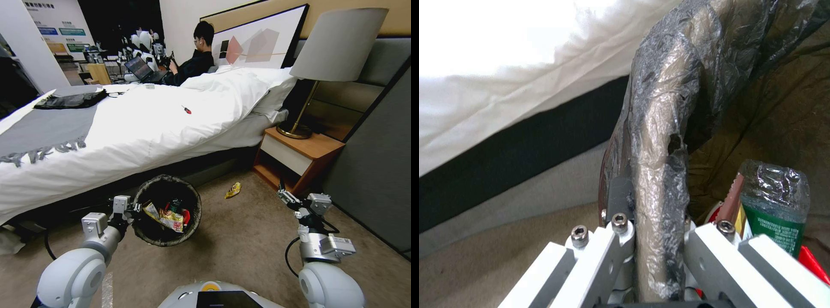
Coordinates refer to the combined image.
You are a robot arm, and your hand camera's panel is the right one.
[request] Along the viewing direction, how far away is the spot at (505, 169), in m?
[reply] 0.480 m
[request] Estimate the distance between the camera and the spot at (429, 206). Measure in m.
[reply] 0.447 m
[request] Give the depth of the spot at (563, 139) relative to the camera. Measure in m.
[reply] 0.511 m
[request] how far away is the spot at (539, 120) from the camera in this shot
Measure in m.
[reply] 0.454 m
[request] Determine whether the spot at (565, 194) is positioned farther from the camera than the spot at (749, 46). True or false?
[reply] true
